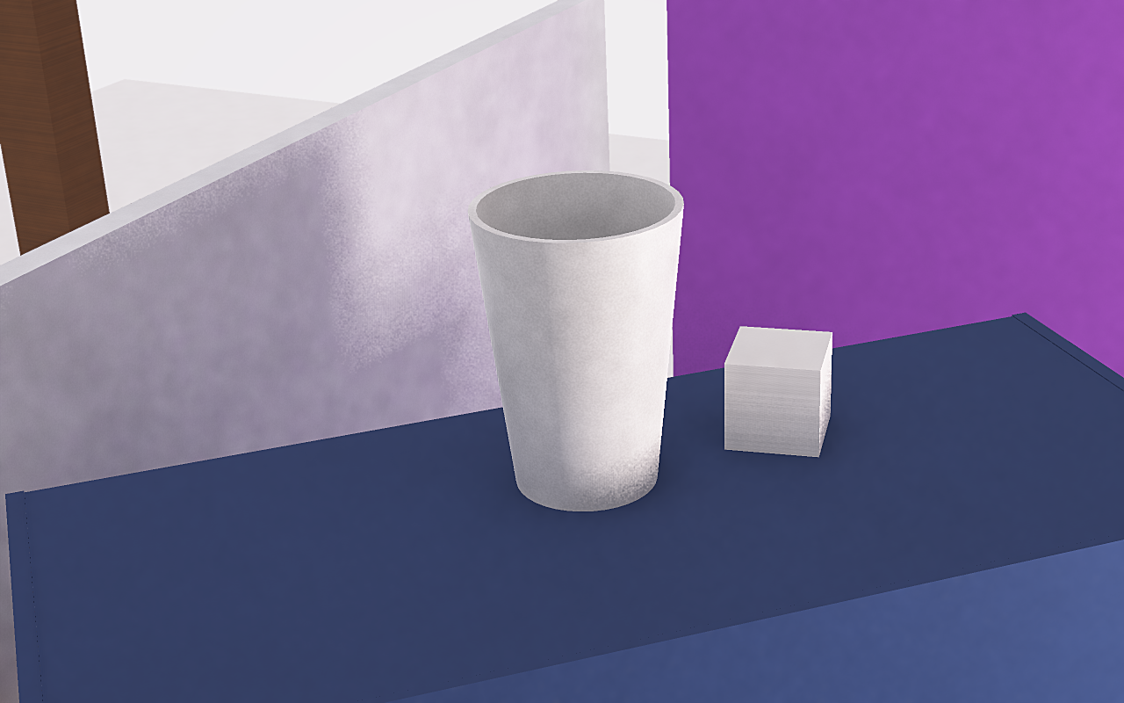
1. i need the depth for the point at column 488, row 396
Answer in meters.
1.285m
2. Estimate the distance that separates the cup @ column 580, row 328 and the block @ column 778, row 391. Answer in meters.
0.104m
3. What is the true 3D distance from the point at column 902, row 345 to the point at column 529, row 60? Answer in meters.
0.547m
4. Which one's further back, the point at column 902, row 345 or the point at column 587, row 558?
the point at column 902, row 345
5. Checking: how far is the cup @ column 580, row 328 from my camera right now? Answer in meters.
0.620m
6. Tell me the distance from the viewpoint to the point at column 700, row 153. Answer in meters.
1.342m
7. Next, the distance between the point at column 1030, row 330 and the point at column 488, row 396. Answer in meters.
0.560m
